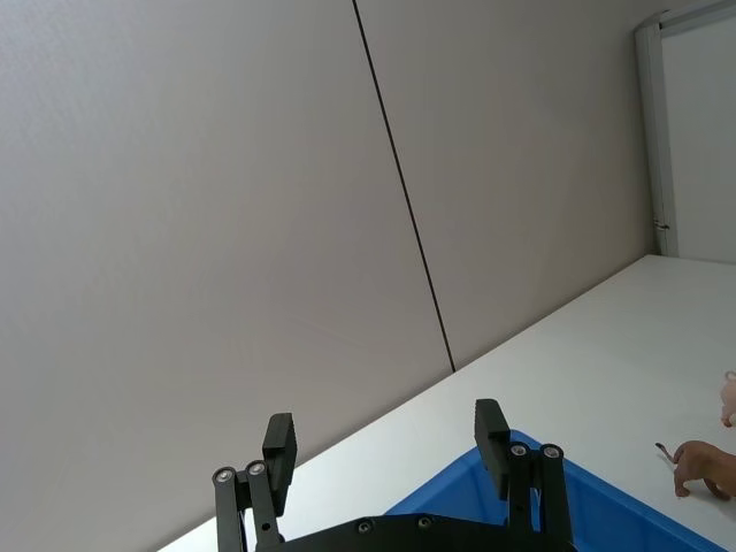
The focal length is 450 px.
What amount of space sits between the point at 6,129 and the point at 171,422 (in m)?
0.299

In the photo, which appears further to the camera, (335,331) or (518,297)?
(518,297)

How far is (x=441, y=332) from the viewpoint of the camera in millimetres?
597

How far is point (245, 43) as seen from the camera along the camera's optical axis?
1.429 ft

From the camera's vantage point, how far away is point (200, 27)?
416mm

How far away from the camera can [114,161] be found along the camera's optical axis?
1.311 ft

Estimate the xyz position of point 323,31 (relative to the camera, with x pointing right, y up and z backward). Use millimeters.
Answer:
(-48, 247, -469)

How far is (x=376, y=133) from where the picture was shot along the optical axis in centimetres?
51.3

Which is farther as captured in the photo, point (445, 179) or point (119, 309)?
point (445, 179)

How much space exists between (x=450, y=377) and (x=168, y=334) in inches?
13.81

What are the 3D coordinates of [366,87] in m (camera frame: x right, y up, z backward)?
(-0.004, 0.200, -0.500)

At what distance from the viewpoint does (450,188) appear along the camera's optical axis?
569mm

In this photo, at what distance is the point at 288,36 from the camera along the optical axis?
0.453 metres

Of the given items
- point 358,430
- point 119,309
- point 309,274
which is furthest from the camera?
point 358,430

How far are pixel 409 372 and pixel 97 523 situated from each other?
1.206ft

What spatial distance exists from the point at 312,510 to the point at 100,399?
0.231m

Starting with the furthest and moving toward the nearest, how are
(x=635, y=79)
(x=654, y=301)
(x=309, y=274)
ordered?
(x=635, y=79), (x=654, y=301), (x=309, y=274)

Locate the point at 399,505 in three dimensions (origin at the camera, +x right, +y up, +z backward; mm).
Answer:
(22, -177, -338)

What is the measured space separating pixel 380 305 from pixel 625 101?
506mm

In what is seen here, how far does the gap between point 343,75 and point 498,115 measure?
22.1 centimetres

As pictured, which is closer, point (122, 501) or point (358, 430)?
point (122, 501)

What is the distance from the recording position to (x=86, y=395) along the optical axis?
0.416m

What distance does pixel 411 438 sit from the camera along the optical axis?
0.512 metres
